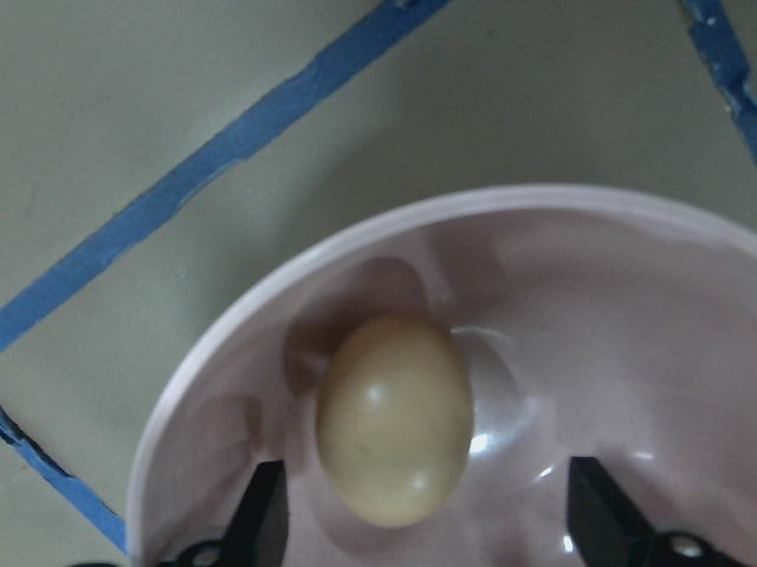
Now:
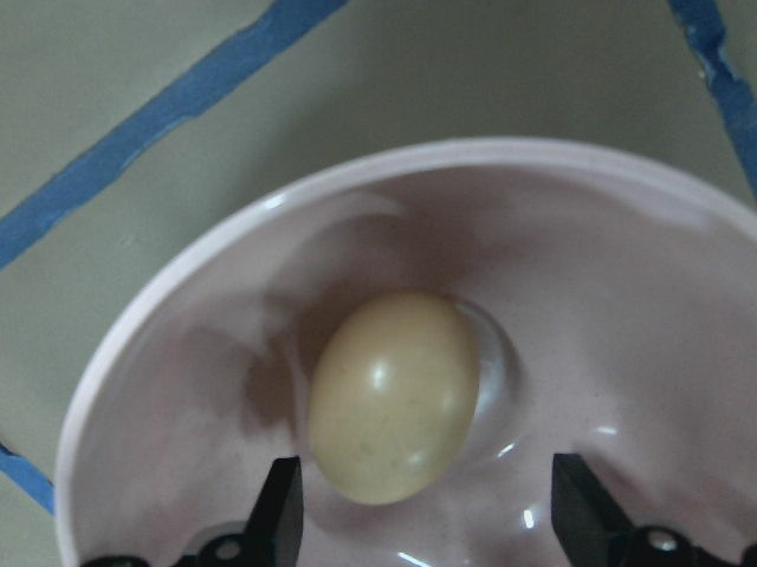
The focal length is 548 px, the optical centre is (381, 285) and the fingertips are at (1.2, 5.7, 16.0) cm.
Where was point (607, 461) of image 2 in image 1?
[639, 477]
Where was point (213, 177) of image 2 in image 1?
[261, 214]
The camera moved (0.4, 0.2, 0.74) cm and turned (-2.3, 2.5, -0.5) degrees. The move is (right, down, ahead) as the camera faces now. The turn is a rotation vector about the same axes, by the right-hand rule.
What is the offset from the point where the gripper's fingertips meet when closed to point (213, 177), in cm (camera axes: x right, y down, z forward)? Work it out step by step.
Match in image 1: (261, 214)
Lens distortion: small
With the camera's turn undone = (261, 214) rotated by (2.3, -2.5, 0.5) degrees = (236, 189)
Shift in x = 236 - 213 = 23 px
Pixels from centre = 236 - 381 = -145 px
Depth = (focal length * move right - pixels from centre * move ahead) / shift = (548 * 0.4 - (-145) * 0.74) / 23 = (219.2 - (-107.3)) / 23 = 326.5 / 23 = 14.2 cm
Right of the camera = (x - centre x) * depth / focal length = (213 - 381) * 14.2 / 548 = -4.4 cm
Down from the camera = (y - centre y) * depth / focal length = (177 - 285) * 14.2 / 548 = -2.8 cm
From the fingertips = (right, down, depth) - fingertips = (-4.4, -2.8, 14.2) - (1.2, 5.7, 16.0) = (-5.6, -8.5, -1.8) cm
Between the fingers? no
